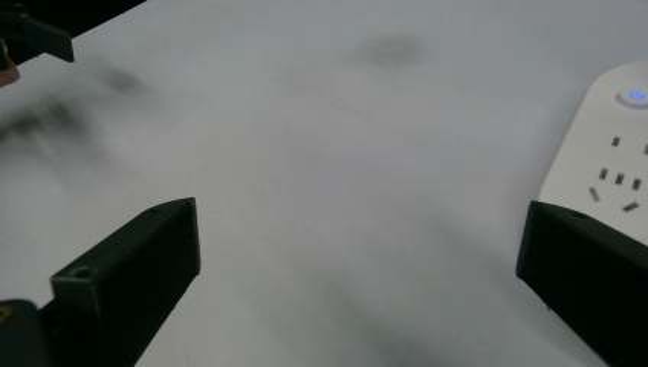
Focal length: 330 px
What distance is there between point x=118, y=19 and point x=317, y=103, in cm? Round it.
The distance is about 40 cm.
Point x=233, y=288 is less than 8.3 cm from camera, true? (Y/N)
N
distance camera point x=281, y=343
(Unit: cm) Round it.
I'd estimate 17 cm.
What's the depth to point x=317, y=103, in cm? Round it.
27 cm, roughly.
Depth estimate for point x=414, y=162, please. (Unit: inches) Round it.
Approximately 9 in.
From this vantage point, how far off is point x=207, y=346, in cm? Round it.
About 17 cm.
